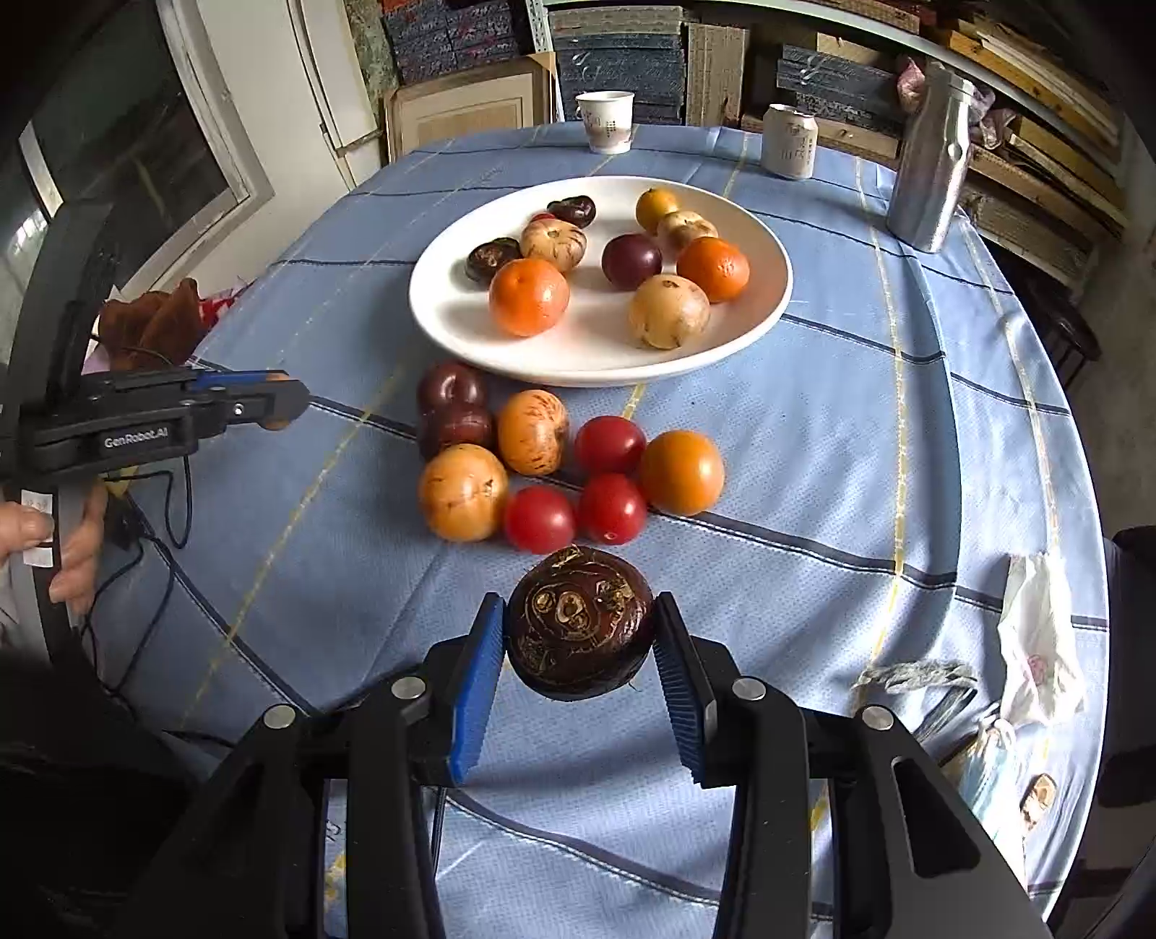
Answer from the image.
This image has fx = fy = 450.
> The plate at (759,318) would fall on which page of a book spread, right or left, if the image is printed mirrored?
left
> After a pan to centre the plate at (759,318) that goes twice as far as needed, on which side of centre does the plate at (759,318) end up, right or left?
left
